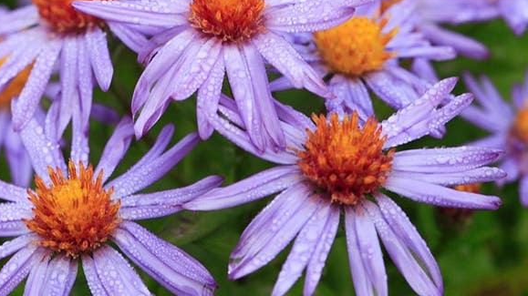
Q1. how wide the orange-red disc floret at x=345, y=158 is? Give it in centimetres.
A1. 1.1cm

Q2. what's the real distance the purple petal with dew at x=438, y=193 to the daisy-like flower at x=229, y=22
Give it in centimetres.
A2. 3.6cm

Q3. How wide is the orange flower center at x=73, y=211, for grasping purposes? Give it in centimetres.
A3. 1.2cm

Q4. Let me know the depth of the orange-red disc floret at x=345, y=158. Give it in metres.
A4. 0.201m

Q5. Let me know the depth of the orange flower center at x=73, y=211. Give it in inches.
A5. 8.0in

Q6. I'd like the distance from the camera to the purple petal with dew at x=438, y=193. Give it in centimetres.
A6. 19.9cm

